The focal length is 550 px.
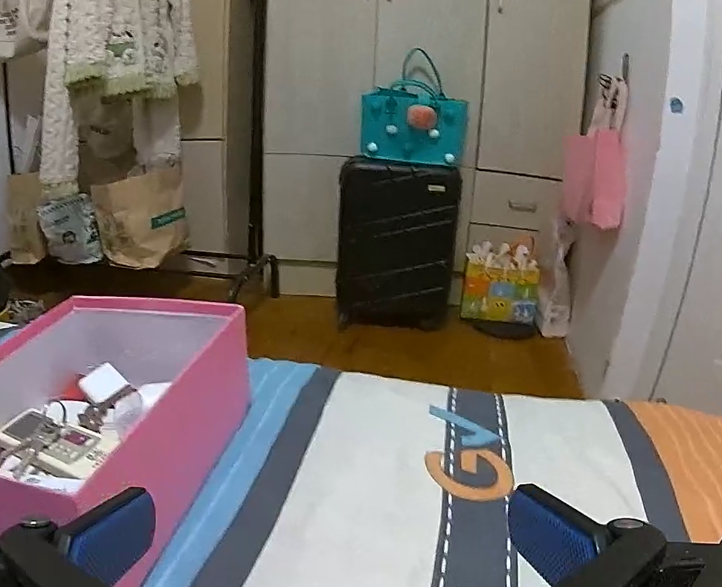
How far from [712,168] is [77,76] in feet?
5.29

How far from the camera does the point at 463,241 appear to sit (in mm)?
1858

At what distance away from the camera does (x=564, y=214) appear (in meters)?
1.75

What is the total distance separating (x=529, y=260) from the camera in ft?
5.92

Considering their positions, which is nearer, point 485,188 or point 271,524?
point 271,524

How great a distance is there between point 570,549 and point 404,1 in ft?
5.89

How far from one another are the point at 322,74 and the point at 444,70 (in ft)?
1.26

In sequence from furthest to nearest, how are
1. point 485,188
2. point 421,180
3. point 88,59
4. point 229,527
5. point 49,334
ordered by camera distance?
point 485,188 > point 421,180 > point 88,59 > point 49,334 > point 229,527

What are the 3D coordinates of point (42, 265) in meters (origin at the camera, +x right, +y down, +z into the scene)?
(-1.222, -0.140, 1.899)

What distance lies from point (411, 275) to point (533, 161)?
581mm

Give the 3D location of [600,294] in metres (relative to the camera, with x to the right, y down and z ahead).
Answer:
(0.681, -0.011, 1.482)

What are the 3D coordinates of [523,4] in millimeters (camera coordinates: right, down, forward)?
(529, -954, 1581)

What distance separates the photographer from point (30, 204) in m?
1.65

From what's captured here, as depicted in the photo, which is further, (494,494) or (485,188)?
(485,188)

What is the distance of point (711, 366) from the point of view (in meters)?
1.24

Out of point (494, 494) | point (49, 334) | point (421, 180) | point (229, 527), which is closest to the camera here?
point (229, 527)

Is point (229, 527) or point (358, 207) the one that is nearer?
point (229, 527)

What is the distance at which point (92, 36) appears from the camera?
50.42 inches

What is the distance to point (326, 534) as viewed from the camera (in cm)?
38.8

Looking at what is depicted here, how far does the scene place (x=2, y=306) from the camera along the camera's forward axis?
3.892 feet

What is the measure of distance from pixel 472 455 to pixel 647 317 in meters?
0.99

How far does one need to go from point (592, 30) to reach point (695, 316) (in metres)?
1.06

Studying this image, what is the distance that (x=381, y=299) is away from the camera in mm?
1736
